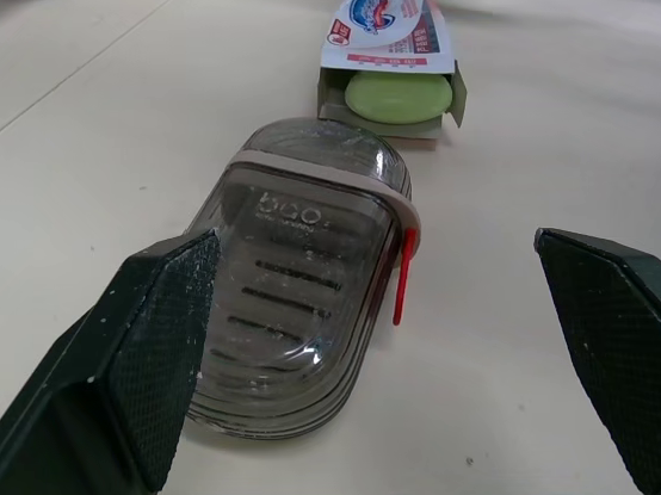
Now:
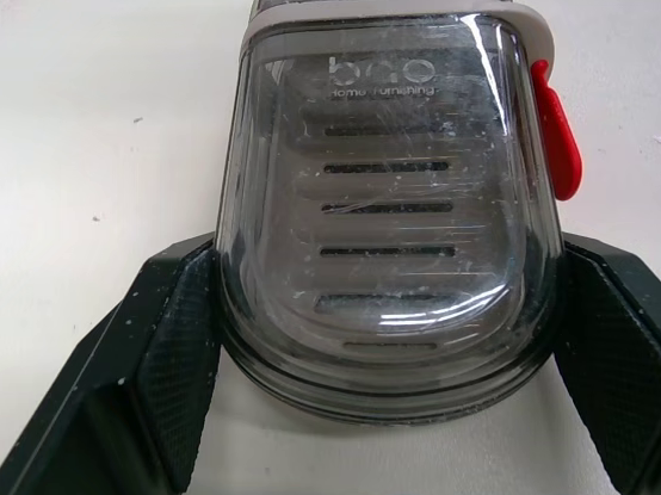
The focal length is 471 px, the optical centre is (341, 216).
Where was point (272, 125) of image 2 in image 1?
[232, 220]
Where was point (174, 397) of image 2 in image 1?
on the gripper
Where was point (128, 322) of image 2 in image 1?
on the gripper
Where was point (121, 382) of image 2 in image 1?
on the gripper
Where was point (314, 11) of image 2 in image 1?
[273, 155]
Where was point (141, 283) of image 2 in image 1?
on the gripper
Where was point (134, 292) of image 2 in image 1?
on the gripper
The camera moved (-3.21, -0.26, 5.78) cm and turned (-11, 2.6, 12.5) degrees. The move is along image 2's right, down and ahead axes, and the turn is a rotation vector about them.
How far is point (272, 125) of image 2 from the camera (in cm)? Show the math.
Same point in image 1: (232, 220)
Lens distortion: small
Corrected for the turn = (232, 220) rotated by (11, -2.6, -12.5) degrees = (201, 156)
Parallax in x = 201 - 272 = -71 px
Pixels from centre = 201 - 341 = -140 px
Depth = (focal length * move right - pixels from centre * move ahead) / parallax = (471 * (-3.21) - (-140) * 5.78) / (-71) = (-1511.91 - (-809.2)) / (-71) = -702.71 / (-71) = 9.9 cm
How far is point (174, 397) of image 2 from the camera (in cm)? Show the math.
Same point in image 1: it moves with the camera, so can't triangulate
Depth ~ 6.8 cm
